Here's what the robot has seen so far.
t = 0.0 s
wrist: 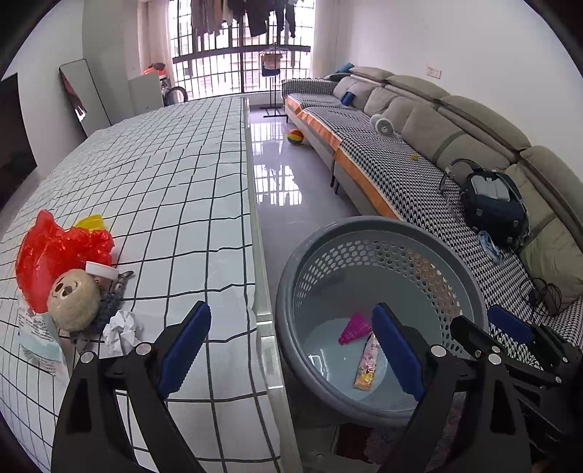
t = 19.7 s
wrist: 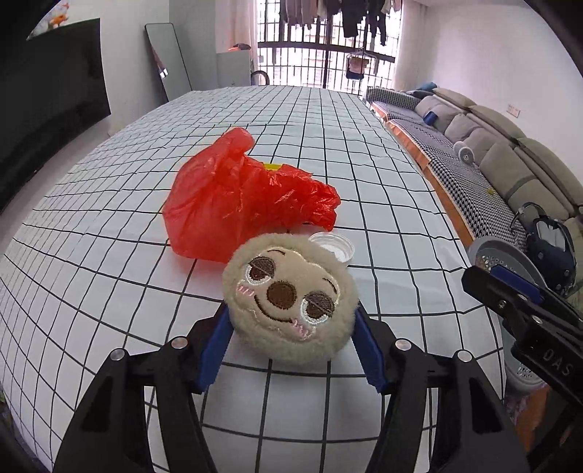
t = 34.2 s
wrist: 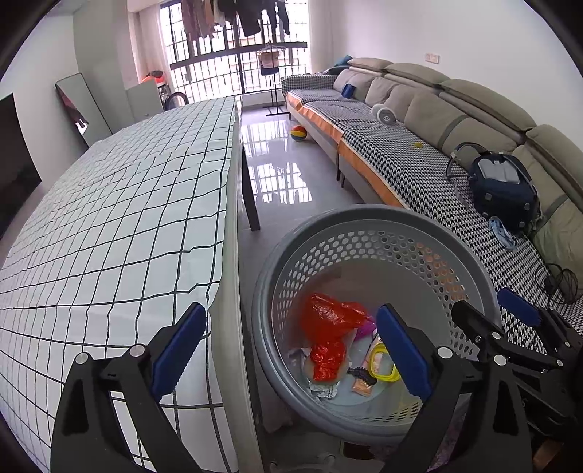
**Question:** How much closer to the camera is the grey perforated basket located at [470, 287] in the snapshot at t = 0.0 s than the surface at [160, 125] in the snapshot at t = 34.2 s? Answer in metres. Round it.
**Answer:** 0.37

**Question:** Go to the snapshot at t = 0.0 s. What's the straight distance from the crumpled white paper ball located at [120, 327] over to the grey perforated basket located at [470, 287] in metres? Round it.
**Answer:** 0.39

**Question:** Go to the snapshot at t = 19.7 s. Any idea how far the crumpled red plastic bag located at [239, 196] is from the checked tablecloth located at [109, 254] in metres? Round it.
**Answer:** 0.18

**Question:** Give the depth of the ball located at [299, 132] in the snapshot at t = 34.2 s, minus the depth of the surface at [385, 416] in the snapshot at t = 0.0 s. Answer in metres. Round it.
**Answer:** 1.90

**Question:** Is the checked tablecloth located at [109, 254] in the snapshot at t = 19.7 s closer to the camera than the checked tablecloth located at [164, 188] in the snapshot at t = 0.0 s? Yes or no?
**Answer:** yes

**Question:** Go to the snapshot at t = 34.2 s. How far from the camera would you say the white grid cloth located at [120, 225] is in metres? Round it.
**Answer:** 0.24

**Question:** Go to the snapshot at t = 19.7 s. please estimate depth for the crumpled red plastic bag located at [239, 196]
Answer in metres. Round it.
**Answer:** 0.13

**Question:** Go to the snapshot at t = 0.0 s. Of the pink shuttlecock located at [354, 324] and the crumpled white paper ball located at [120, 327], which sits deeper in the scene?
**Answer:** pink shuttlecock

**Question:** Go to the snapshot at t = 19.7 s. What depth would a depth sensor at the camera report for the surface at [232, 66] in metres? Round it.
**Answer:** 1.63

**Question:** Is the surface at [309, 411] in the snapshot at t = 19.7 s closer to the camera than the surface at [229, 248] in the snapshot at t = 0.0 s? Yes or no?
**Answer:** yes

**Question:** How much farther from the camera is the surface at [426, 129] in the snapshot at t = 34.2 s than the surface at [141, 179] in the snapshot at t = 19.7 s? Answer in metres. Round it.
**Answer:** 0.78

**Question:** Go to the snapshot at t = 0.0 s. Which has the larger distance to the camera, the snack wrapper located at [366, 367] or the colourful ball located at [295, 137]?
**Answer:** colourful ball

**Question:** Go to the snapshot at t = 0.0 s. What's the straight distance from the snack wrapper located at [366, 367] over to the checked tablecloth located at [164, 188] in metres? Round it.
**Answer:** 0.48

